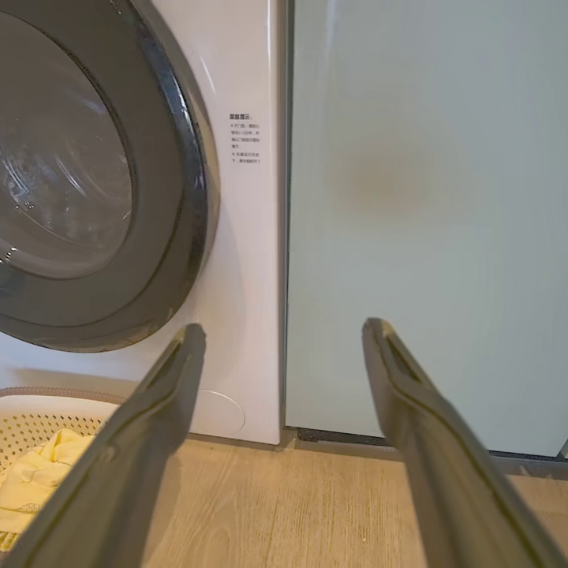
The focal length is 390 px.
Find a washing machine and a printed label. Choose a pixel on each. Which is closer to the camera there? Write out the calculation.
Washing machine: at (50, 128), depth ≈ 42.4 cm
Printed label: at (246, 139), depth ≈ 37.8 cm
Depths: 37.8 < 42.4
Closer to the camera: printed label
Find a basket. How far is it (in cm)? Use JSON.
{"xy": [8, 420], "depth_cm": 58.4}
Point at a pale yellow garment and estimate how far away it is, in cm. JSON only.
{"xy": [8, 502], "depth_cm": 46.7}
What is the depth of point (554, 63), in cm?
31.3
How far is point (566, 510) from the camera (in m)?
0.57
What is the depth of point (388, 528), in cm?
55.4
